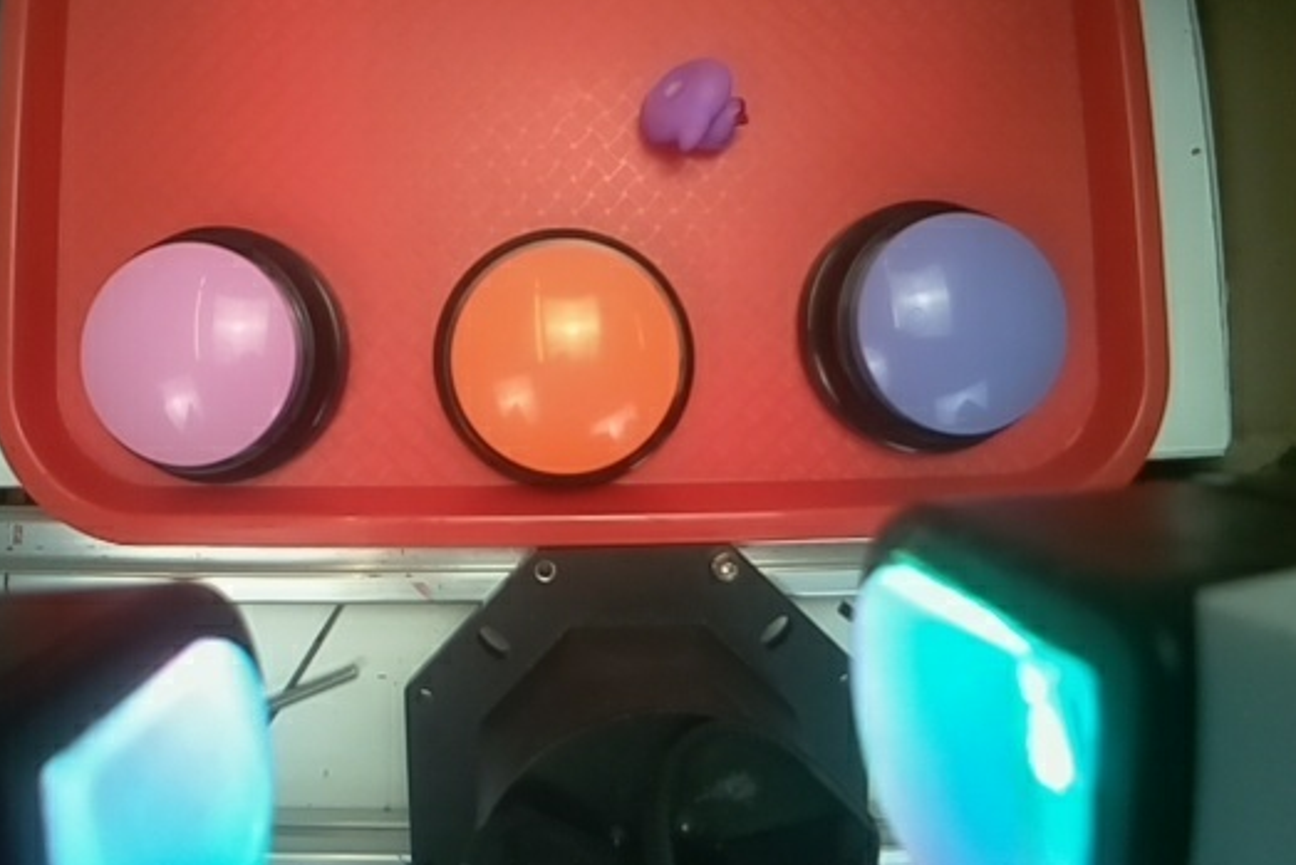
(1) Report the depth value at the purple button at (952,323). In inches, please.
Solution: 10.0 inches.
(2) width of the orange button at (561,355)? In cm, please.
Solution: 8.1 centimeters.
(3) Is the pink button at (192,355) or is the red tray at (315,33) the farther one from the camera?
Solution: The red tray.
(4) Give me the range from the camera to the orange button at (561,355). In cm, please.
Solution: 25.0 centimeters.
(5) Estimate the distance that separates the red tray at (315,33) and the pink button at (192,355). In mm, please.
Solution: 128 millimeters.
